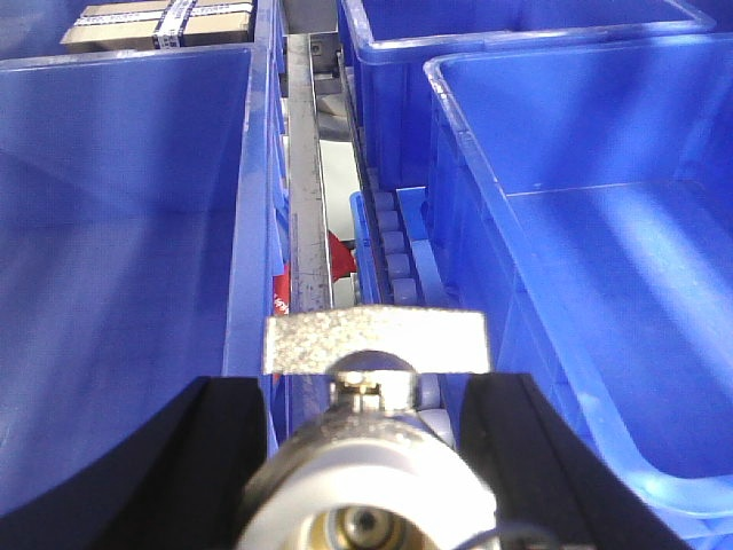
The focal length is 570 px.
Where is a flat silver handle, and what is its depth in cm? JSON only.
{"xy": [377, 342], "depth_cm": 11.6}
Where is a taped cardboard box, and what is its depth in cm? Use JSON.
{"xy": [162, 23], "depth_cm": 75.3}
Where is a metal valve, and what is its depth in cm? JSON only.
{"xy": [372, 494], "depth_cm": 8.6}
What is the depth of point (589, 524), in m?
0.07
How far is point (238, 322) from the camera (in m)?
0.26
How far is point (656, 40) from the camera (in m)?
0.53
